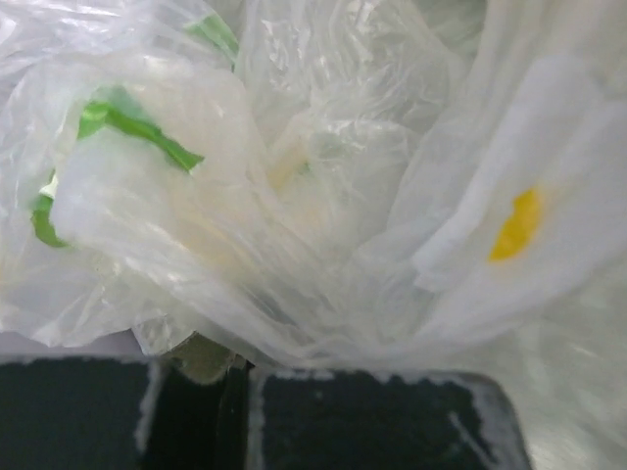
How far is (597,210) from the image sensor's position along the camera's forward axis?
0.25 m

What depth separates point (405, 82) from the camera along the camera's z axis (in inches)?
11.31

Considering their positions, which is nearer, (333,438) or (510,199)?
(333,438)

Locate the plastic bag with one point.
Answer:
(262,196)

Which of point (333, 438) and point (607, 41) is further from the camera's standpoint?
point (607, 41)

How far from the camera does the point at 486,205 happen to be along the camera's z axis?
0.842 feet

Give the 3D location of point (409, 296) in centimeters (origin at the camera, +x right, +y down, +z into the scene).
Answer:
(5.8, 3.7, 25.9)

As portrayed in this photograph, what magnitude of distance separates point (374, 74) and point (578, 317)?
0.647 ft

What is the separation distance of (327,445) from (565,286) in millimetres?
271

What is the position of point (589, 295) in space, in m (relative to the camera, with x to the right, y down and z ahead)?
(0.162, 0.035, 0.258)

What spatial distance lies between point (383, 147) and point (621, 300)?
164 millimetres

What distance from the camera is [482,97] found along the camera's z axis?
27.1cm

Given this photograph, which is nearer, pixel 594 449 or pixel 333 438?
pixel 333 438

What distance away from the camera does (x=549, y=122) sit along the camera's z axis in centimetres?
25.5

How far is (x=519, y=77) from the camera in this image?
264 mm

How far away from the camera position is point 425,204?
0.27 metres

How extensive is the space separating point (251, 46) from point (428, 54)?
4.80 inches

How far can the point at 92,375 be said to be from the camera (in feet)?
0.10
